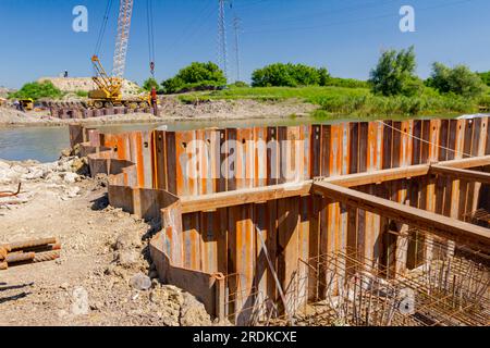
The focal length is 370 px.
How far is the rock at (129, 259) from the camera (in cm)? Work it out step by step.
Edges: (117, 257), (139, 257)
True size: about 22.2 cm
Size in the image = 139 - 117 = 22 px
Distance from the camera = focal length * true size / size in the image = 370 * 22.2 / 22 = 373.4 cm
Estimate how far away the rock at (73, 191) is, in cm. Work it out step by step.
Edges: (65, 191), (79, 191)
True size: about 24.5 cm
Size in the image = 79 - 65 = 14 px
Distance from the camera = focal length * true size / size in the image = 370 * 24.5 / 14 = 647.5 cm
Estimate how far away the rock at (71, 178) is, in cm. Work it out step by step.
Edges: (62, 177), (78, 177)
True size: about 29.9 cm
Size in the image = 78 - 62 = 16 px
Distance from the camera = focal length * true size / size in the image = 370 * 29.9 / 16 = 691.4 cm
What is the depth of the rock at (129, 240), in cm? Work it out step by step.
Edges: (114, 242), (141, 242)
True size: about 29.5 cm
Size in the image = 141 - 114 = 27 px
Distance from the camera = focal length * true size / size in the image = 370 * 29.5 / 27 = 404.3 cm
